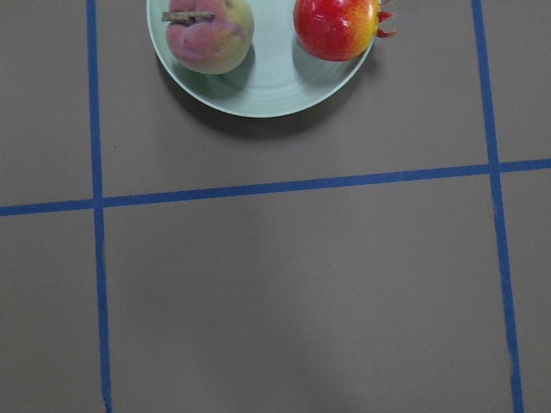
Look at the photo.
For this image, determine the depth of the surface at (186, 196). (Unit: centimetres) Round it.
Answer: ~41 cm.
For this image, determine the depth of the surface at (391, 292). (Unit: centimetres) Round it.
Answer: ~40 cm.
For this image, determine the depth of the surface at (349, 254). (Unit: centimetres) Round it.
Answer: ~40 cm.
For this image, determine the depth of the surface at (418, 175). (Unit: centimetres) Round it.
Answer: ~40 cm.
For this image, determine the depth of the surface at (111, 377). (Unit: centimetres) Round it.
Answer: ~40 cm.
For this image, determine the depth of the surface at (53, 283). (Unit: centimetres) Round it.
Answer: ~41 cm.
